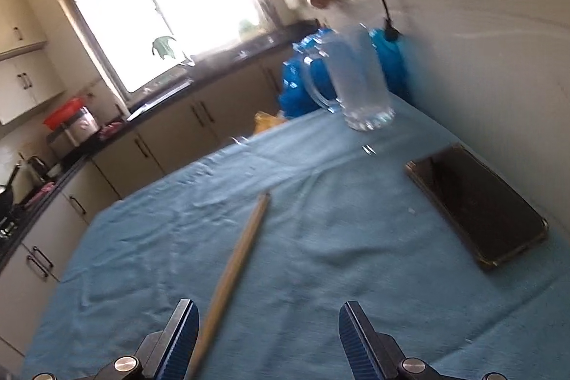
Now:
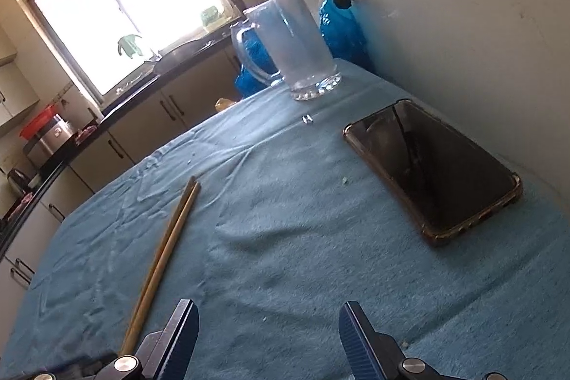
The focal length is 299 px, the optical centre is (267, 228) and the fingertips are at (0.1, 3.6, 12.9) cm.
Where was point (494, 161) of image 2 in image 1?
[529, 207]
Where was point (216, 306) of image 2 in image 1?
[305, 311]
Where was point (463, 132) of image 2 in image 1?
[505, 180]
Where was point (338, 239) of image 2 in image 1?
[412, 260]
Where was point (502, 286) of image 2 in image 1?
[532, 301]
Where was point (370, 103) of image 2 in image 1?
[427, 144]
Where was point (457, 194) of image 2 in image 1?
[501, 230]
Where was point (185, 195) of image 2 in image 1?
[258, 207]
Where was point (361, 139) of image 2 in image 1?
[423, 176]
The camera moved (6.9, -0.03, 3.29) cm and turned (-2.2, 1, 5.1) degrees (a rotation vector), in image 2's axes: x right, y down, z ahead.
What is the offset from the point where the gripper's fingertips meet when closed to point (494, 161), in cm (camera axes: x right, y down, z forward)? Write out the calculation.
In image 1: (529, 207)
Lens distortion: too large to triangulate
Estimated depth ~ 15.4 cm
Right of the camera ~ 15.3 cm
Down from the camera ~ -4.5 cm
Offset = (right, down, depth) - fingertips = (15.3, -4.5, 15.4) - (0.1, 3.6, 12.9) = (15.2, -8.1, 2.5) cm
Between the fingers? no
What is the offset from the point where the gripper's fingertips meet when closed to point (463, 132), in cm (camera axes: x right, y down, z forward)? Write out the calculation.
In image 1: (505, 180)
Lens distortion: too large to triangulate
Estimated depth ~ 18.4 cm
Right of the camera ~ 15.0 cm
Down from the camera ~ -7.3 cm
Offset = (right, down, depth) - fingertips = (15.0, -7.3, 18.4) - (0.1, 3.6, 12.9) = (14.9, -10.9, 5.5) cm
Between the fingers? no
